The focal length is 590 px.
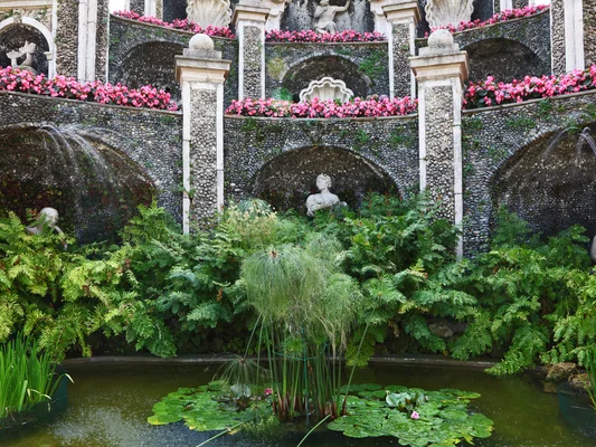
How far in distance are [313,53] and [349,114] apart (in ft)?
16.4

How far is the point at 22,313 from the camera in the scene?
7.37m

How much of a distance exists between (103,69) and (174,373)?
9.14 m

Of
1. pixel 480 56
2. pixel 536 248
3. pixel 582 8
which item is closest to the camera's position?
pixel 536 248

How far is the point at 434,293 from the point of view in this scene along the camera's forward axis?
8.09 m

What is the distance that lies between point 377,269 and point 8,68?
7.34 m

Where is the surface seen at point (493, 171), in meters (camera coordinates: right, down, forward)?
(3.52, -0.94, 10.64)

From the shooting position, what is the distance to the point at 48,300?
8.25m

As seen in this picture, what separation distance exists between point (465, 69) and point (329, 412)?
26.2 ft

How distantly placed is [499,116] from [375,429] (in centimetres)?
731

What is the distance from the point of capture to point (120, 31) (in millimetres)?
14965

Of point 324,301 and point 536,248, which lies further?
point 536,248

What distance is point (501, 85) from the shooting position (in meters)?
11.0

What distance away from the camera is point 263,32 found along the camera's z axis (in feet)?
52.0

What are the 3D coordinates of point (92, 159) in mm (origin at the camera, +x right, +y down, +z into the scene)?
(-3794, -1186, 11046)

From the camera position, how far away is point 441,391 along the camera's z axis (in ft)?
20.8

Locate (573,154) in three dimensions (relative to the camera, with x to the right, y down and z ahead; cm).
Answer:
(496, -124, 1064)

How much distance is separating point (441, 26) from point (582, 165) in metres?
7.93

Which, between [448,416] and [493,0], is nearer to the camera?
[448,416]

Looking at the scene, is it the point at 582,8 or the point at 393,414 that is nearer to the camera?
the point at 393,414

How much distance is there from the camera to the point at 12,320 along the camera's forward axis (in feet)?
24.1

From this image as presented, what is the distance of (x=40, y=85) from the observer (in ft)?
34.8

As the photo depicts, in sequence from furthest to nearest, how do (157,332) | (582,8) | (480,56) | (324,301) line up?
(480,56) → (582,8) → (157,332) → (324,301)
